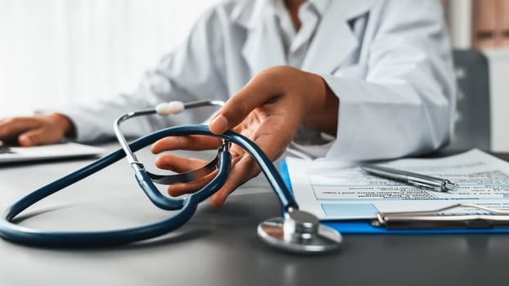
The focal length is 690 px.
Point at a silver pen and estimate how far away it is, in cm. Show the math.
Location: (412, 178)
Edges: (361, 167), (457, 188)
Span in pixels = sqrt((457 - 361)**2 + (188 - 167)**2) = 98 px
Physical span ~ 7.4 cm
Distance from the camera = focal length * physical span / span in pixels = 690 * 7.4 / 98 = 52.1 cm
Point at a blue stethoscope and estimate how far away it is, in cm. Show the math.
Location: (268, 230)
Edges: (0, 214), (340, 234)
Span in pixels = sqrt((340 - 0)**2 + (234 - 214)**2) = 341 px
Physical span ~ 19.3 cm
Distance from the camera = focal length * physical span / span in pixels = 690 * 19.3 / 341 = 39.1 cm
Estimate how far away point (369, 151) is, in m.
0.68
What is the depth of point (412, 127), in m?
0.74
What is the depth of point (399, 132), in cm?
72.1
